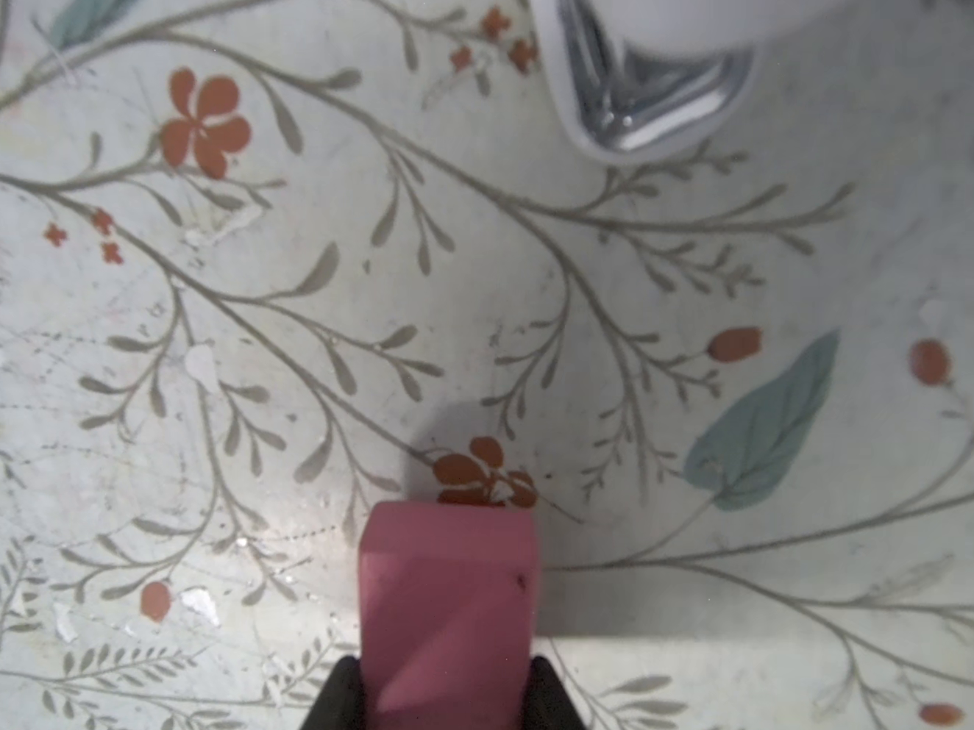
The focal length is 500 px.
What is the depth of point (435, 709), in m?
0.09
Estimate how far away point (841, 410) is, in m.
0.09
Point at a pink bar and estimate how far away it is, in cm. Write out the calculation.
Location: (449, 562)
Endpoints: (361, 665), (527, 678)
Size in pixels = √((527 − 361)² + (678 − 665)²) = 167 px
Actual size ≈ 2.8 cm
Distance from the camera = focal length × actual size ÷ size in pixels = 500 × 2.8 ÷ 167 = 8.4 cm
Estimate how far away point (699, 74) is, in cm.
6.7
